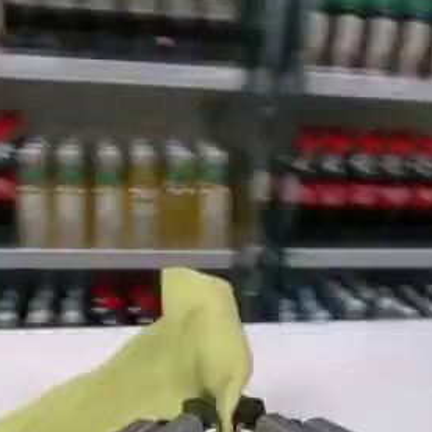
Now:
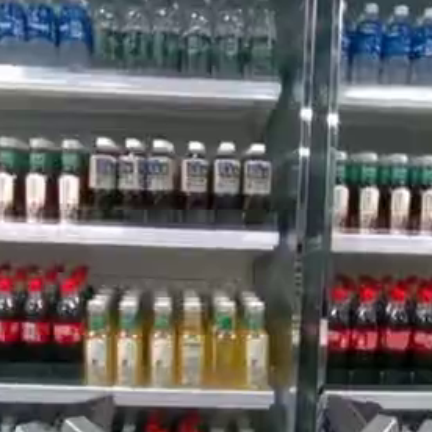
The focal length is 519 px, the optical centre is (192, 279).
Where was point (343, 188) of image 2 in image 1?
[318, 16]
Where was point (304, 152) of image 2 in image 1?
out of view
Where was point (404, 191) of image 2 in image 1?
[386, 22]
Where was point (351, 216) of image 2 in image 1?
[327, 52]
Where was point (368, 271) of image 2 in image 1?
[338, 117]
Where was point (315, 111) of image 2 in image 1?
out of view
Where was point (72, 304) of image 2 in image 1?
[2, 153]
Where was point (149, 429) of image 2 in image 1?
[99, 294]
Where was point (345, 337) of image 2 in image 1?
[310, 192]
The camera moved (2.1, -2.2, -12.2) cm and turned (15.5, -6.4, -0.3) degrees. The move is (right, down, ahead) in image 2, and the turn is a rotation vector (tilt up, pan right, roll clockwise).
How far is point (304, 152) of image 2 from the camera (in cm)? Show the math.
Same point in image 1: out of view, so can't triangulate
Depth ≈ 107.4 cm
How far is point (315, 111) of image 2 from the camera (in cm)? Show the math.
Same point in image 1: out of view, so can't triangulate
Depth ≈ 108.2 cm
